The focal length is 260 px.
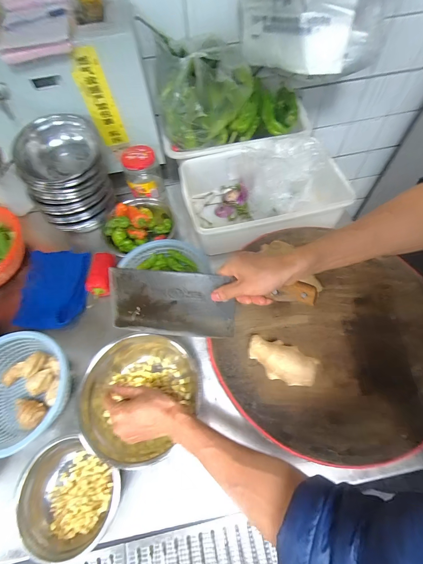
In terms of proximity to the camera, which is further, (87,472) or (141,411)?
(87,472)

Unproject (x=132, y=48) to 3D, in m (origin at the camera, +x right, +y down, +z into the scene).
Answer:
(-0.156, -0.459, 0.521)

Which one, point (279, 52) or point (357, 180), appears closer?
point (279, 52)

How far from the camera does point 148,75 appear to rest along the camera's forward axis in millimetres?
738

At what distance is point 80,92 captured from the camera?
568 millimetres

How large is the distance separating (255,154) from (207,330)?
18.10 inches

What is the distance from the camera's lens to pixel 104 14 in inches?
21.42

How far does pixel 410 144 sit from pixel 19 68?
1407mm

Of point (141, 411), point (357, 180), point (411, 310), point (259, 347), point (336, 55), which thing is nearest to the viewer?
point (141, 411)

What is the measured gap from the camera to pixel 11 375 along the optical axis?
0.52 m

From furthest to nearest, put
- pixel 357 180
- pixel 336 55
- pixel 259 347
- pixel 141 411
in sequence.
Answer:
pixel 357 180
pixel 336 55
pixel 259 347
pixel 141 411

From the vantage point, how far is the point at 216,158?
2.193 ft

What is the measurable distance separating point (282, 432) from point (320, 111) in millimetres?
1060

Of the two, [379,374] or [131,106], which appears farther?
[131,106]

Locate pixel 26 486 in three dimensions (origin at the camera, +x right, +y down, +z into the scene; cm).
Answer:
(-28.4, 31.5, 40.7)

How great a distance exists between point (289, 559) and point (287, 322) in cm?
32.0

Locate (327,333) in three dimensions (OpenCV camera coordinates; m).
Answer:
(0.210, 0.093, 0.476)

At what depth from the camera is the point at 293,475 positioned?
0.892 feet

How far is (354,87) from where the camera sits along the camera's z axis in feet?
3.05

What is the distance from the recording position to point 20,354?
0.53m

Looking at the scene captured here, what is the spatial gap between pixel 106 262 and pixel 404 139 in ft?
4.35

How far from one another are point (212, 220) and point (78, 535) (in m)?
0.66

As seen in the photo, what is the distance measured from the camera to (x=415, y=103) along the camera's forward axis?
39.65 inches
